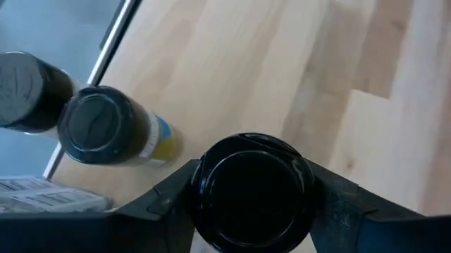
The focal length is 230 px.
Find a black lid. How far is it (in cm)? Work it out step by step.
Pixel: (96, 123)
Edges: (96, 87), (96, 163)
Size in the image = 163 - 87 = 76 px
Physical size ≈ 4.2 cm
Depth = focal length × physical size / size in the image = 230 × 4.2 / 76 = 12.7 cm
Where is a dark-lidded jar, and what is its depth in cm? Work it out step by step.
Pixel: (111, 133)
Edges: (116, 164), (119, 91)
Size in the image = √((119 - 116)² + (164 - 91)²) = 73 px
Physical size ≈ 4.1 cm
Depth = focal length × physical size / size in the image = 230 × 4.1 / 73 = 12.9 cm
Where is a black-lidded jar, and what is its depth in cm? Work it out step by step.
Pixel: (36, 86)
Edges: (36, 58), (36, 133)
Size in the image = 133 - 58 = 75 px
Physical size ≈ 4.3 cm
Depth = focal length × physical size / size in the image = 230 × 4.3 / 75 = 13.2 cm
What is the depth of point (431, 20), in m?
0.274
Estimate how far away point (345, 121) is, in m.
0.260
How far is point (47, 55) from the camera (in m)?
1.098
